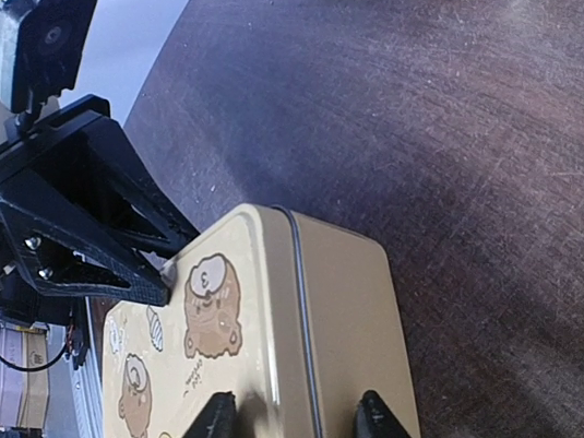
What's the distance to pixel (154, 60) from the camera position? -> 554 mm
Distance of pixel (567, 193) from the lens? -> 96 mm
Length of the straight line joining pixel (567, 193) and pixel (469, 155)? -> 40 mm
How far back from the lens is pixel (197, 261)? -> 127 mm
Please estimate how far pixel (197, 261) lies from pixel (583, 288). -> 128 mm
